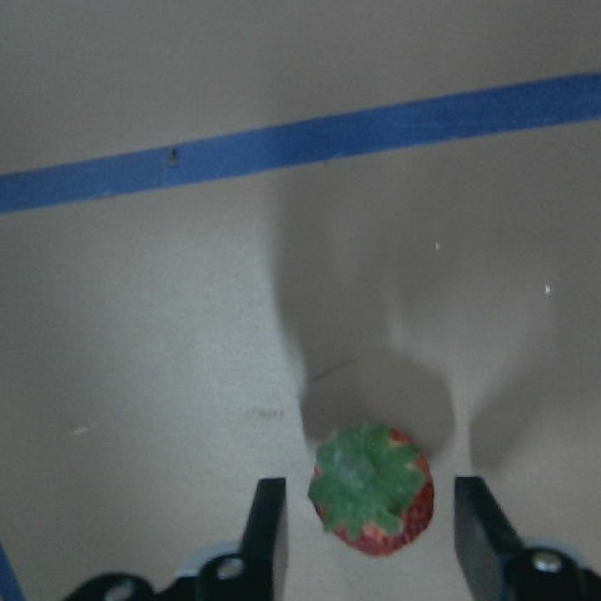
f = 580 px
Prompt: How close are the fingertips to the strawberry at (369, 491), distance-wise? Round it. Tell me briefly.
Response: Distance from the claw tips to the strawberry at (369, 491) is estimated at 3 centimetres.

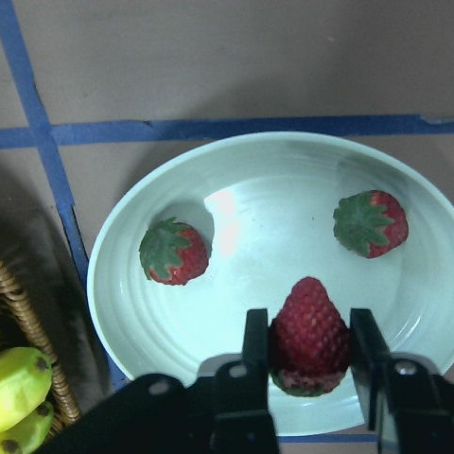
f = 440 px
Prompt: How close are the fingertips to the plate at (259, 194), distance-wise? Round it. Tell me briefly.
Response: Distance from the claw tips to the plate at (259, 194) is estimated at 8 centimetres.

